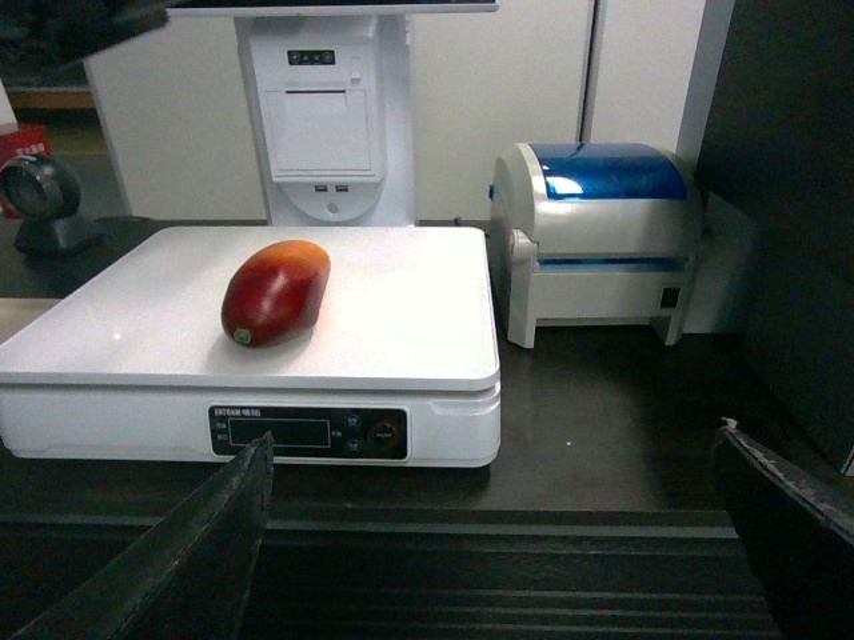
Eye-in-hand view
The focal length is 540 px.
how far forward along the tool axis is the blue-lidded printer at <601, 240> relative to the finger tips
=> About 370 millimeters
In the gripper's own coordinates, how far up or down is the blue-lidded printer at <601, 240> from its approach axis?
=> Down 96 millimeters
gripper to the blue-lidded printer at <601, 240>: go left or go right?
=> Right
